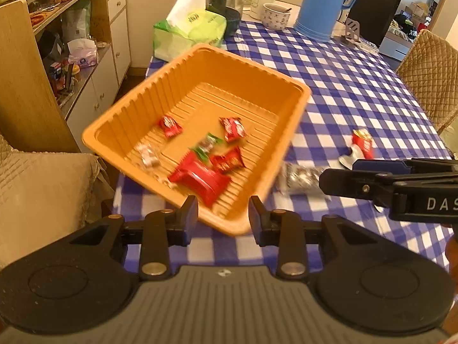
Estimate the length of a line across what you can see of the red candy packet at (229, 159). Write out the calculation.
Actual size ≈ 4.0 cm
Opposite edges: (212, 164), (241, 156)
Size in pixels = √((241 − 212)² + (164 − 156)²) = 30 px
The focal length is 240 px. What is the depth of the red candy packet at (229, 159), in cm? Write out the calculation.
Depth = focal length × actual size ÷ size in pixels = 240 × 4.0 ÷ 30 = 32.0 cm
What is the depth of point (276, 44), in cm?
57.3
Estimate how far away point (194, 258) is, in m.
0.240
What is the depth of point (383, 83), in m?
0.578
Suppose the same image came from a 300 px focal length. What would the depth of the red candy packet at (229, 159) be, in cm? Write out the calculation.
Depth = focal length × actual size ÷ size in pixels = 300 × 4.0 ÷ 30 = 40.0 cm
